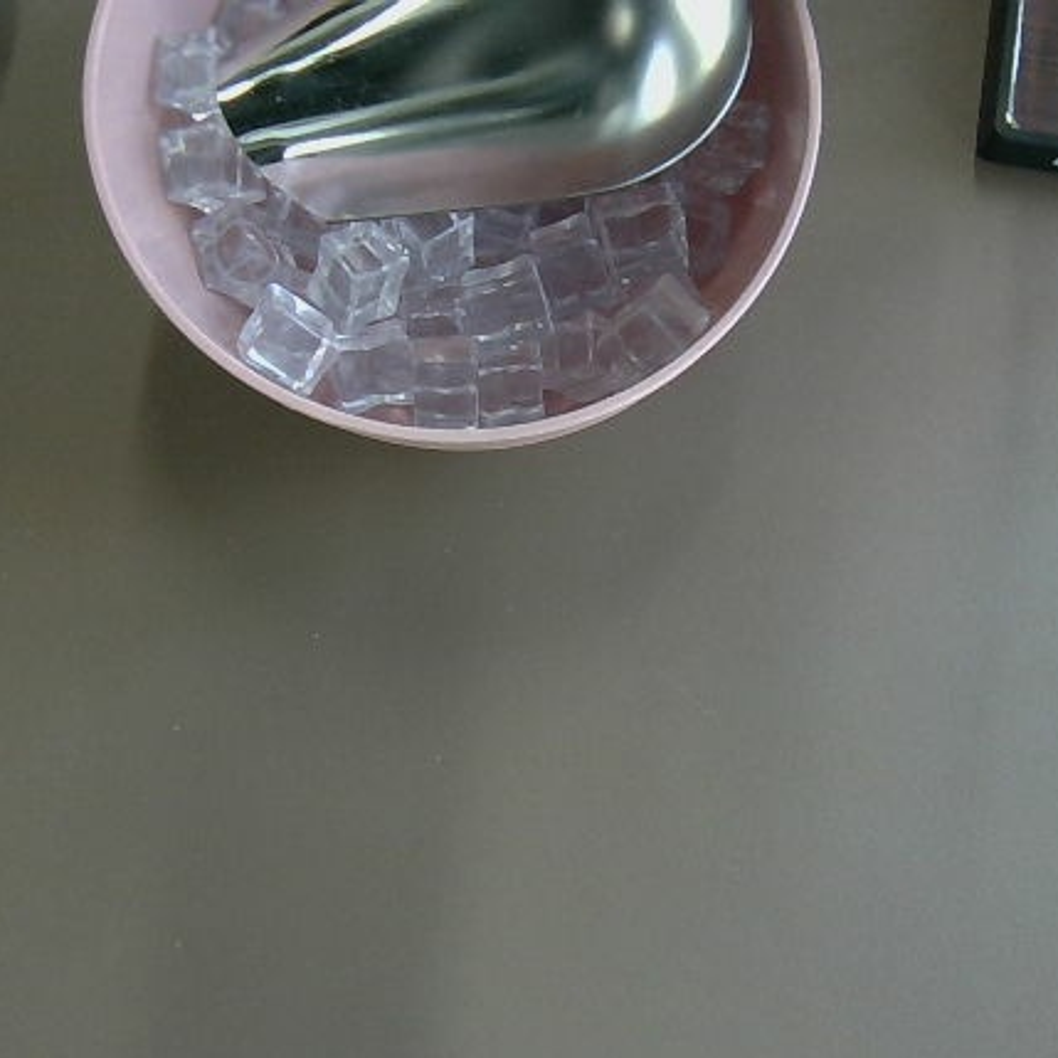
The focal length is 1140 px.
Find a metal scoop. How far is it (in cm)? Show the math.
Location: (376, 109)
Endpoints: (223, 109), (726, 109)
Apparent size = 726 − 223 = 503 px
Actual size ≈ 14.2 cm
Depth = focal length × actual size / apparent size = 1140 × 14.2 / 503 = 32.2 cm
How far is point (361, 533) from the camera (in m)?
0.389
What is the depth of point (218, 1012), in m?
0.365
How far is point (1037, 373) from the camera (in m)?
0.407
